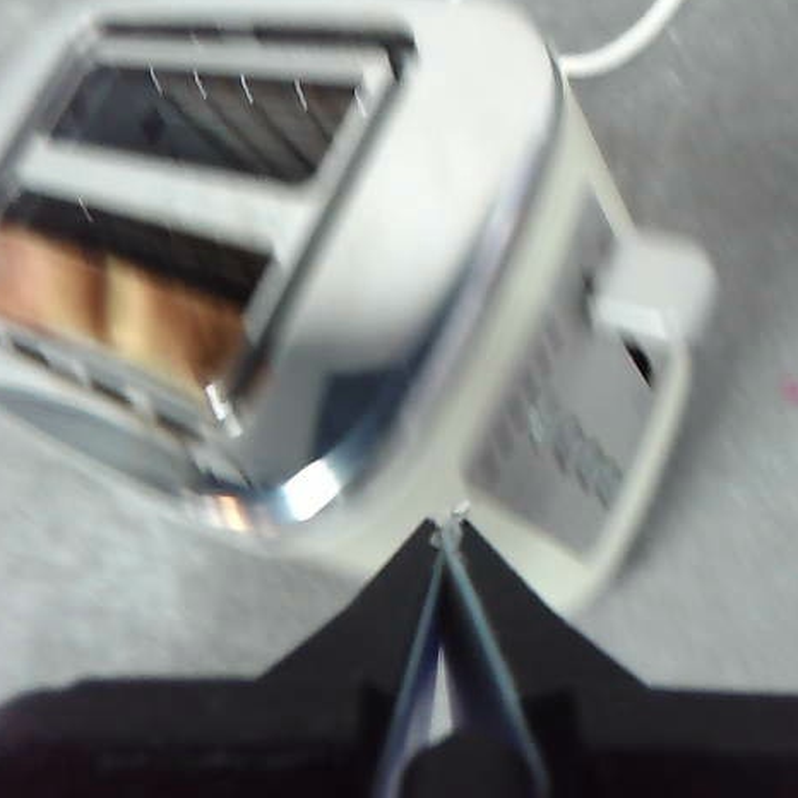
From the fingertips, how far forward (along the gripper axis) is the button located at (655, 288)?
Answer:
roughly 0.080 m
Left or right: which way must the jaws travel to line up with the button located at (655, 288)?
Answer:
right
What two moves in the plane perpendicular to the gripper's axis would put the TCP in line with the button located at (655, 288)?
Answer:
0.051 m right, then 0.023 m up
